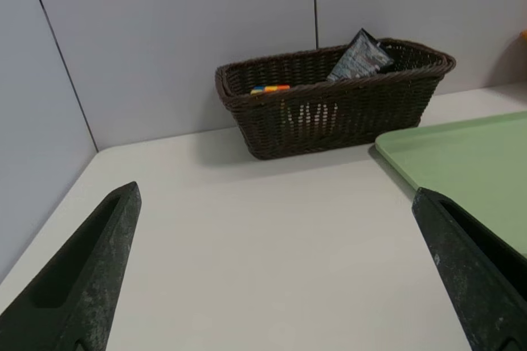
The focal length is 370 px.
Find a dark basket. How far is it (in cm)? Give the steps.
Position in the image: (323, 115)
Opposite edges: (232, 113), (439, 81)
Size in pixels = √((439 − 232)² + (113 − 81)²) = 209 px
Actual size ≈ 25.3 cm
Distance = focal length × actual size / size in pixels = 370 × 25.3 / 209 = 44.8 cm
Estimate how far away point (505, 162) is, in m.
0.40
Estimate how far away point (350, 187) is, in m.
0.41
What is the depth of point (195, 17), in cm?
55.6
